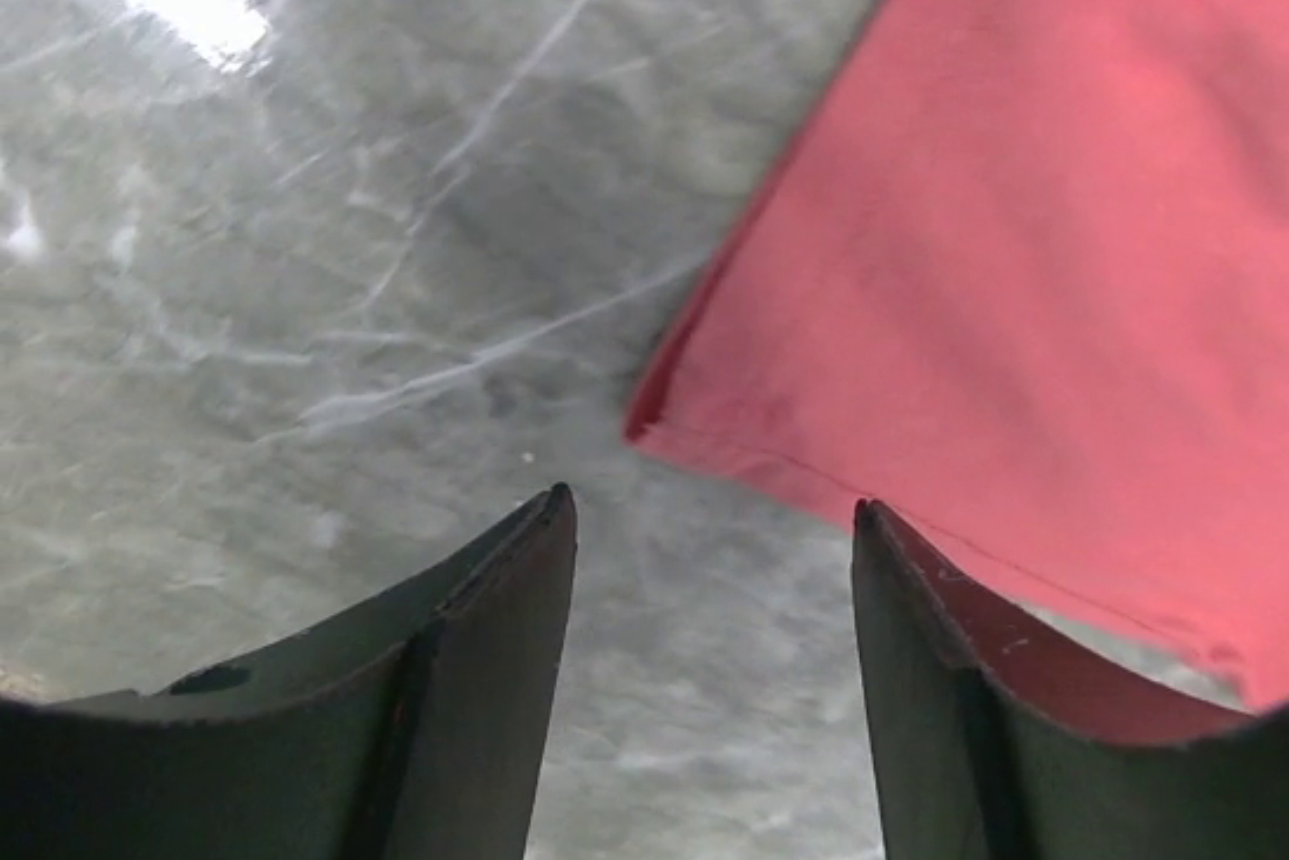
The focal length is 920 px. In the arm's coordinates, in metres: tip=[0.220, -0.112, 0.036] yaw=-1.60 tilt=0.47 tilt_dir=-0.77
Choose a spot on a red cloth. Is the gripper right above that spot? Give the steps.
Red cloth: pixel (1114, 280)
Spot straight below the gripper: (668, 422)
Offset right in the picture: about 0.092 m
Offset up in the picture: about 0.019 m
Picture right, in the arm's axes = (cos(yaw), sin(yaw)) = (cos(-1.60), sin(-1.60)) = (-0.029, -1.000)
Picture up, in the arm's axes = (-sin(yaw), cos(yaw)) = (1.000, -0.029)
Move = offset right * picture right + offset up * picture up = 0.092 * (-0.029, -1.000) + 0.019 * (1.000, -0.029) = (0.016, -0.093) m
Target = tip + move = (0.220, -0.112) + (0.016, -0.093) = (0.236, -0.205) m
Length of the move = sqrt(0.016^2 + (-0.093)^2) = 0.094 m
Lined up (within 0.02 m)? 0.094 >= 0.02, so no
